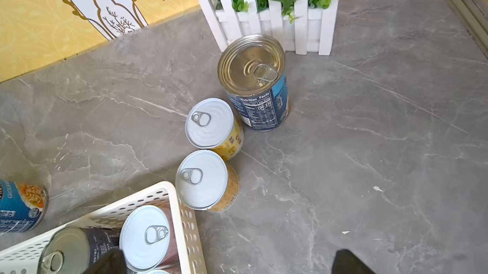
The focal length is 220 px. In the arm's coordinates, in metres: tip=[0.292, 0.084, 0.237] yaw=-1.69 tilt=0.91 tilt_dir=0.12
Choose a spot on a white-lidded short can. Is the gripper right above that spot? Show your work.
White-lidded short can: at (214, 132)
Spot straight below the gripper: (275, 246)
Error right in the picture ≈ -0.068 m
Error up in the picture ≈ 0.139 m
Picture right, in the arm's axes = (cos(yaw), sin(yaw)) = (cos(-1.69), sin(-1.69)) = (-0.119, -0.993)
Picture up, in the arm's axes = (-sin(yaw), cos(yaw)) = (0.993, -0.119)
Move = error right × picture right + error up × picture up = -0.068 × (-0.119, -0.993) + 0.139 × (0.993, -0.119) = (0.146, 0.051) m
New position = tip + move = (0.292, 0.084) + (0.146, 0.051) = (0.438, 0.135) m
Length of the move = √(0.146² + 0.051²) = 0.155 m
Lined up (within 0.02 m)? 0.155 ≥ 0.02, so no
